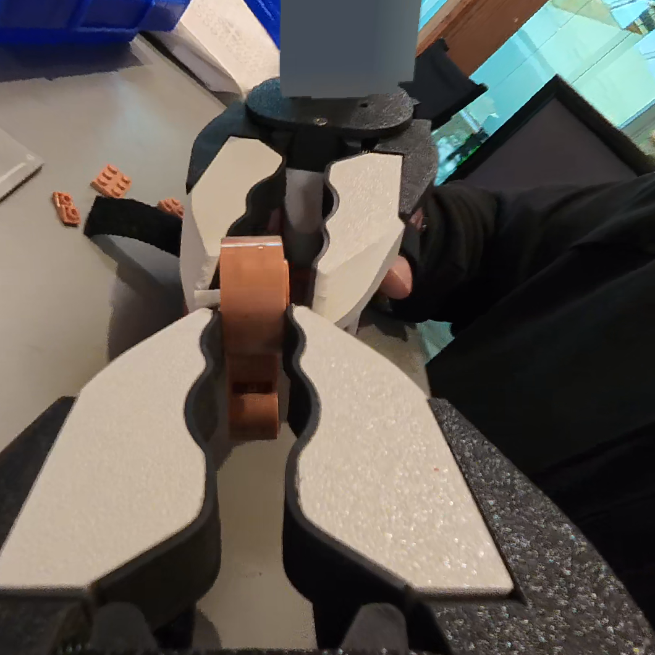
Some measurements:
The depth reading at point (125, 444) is 7.8 cm.
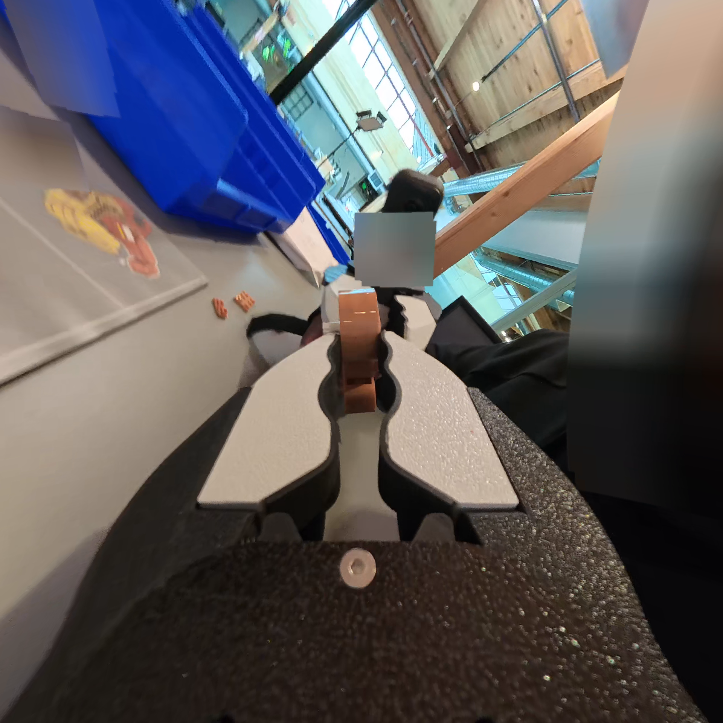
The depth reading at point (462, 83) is 439.9 cm.
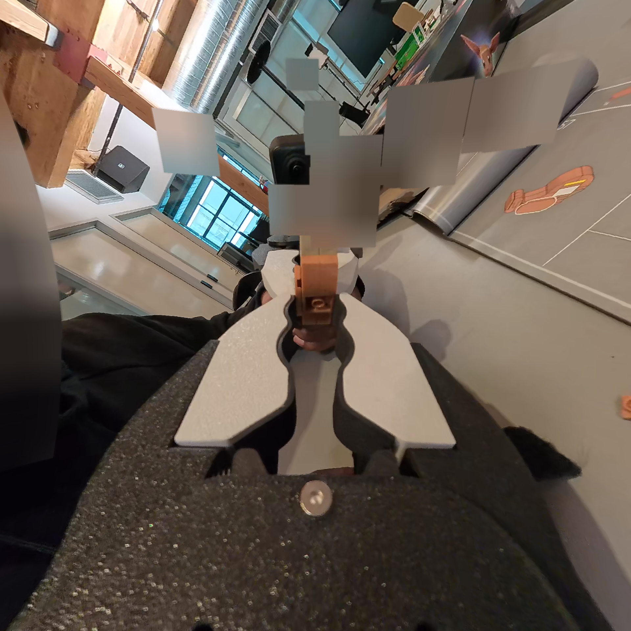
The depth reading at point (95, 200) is 314.4 cm.
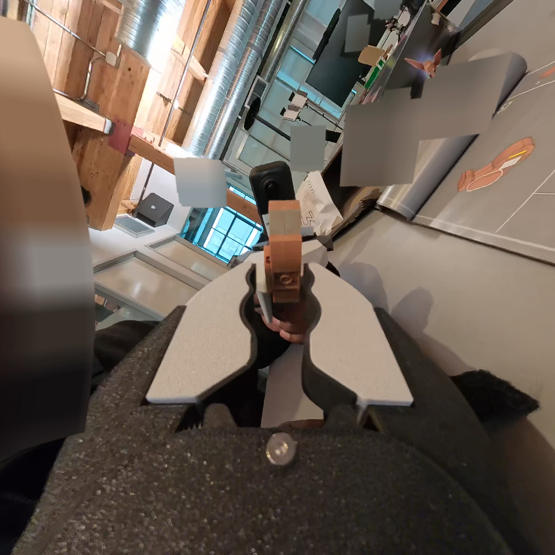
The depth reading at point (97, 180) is 310.4 cm.
